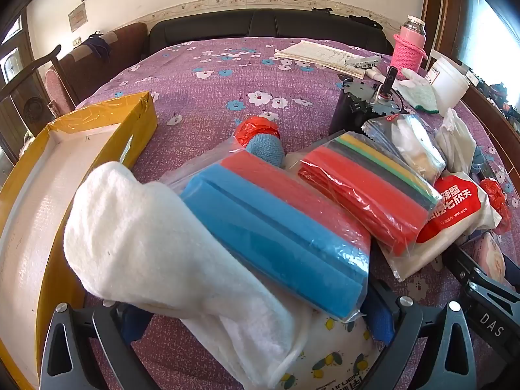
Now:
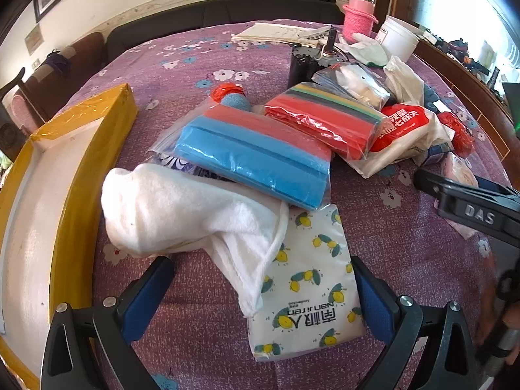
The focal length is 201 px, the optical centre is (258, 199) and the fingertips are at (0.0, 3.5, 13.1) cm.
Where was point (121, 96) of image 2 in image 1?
[138, 107]
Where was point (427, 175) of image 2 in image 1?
[459, 256]
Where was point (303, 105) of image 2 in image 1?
[348, 168]
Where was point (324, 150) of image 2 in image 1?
[364, 239]
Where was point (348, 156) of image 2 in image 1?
[391, 253]
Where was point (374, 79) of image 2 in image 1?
[428, 134]
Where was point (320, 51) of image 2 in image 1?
[375, 93]
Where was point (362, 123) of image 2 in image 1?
[415, 208]
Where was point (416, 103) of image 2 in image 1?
[466, 170]
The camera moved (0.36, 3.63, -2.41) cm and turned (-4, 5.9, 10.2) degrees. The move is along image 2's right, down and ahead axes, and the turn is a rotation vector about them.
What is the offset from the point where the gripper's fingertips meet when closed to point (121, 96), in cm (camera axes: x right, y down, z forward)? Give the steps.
In image 1: (138, 107)
Lens distortion: too large to triangulate
Estimated depth ≈ 15.3 cm
Right of the camera ≈ -14.3 cm
Down from the camera ≈ -10.6 cm
From the fingertips = (right, down, depth) - fingertips = (-14.3, -10.6, 15.3) - (0.0, 3.5, 13.1) = (-14.3, -14.1, 2.2) cm
Would closing now pinch that exact spot? no
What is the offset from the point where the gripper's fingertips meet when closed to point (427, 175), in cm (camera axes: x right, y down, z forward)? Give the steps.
In image 1: (459, 256)
Lens distortion: too large to triangulate
Estimated depth ≈ 12.4 cm
Right of the camera ≈ 14.3 cm
Down from the camera ≈ -2.0 cm
From the fingertips = (right, down, depth) - fingertips = (14.3, -2.0, 12.4) - (0.0, 3.5, 13.1) = (14.3, -5.5, -0.7) cm
Would closing now pinch that exact spot? no
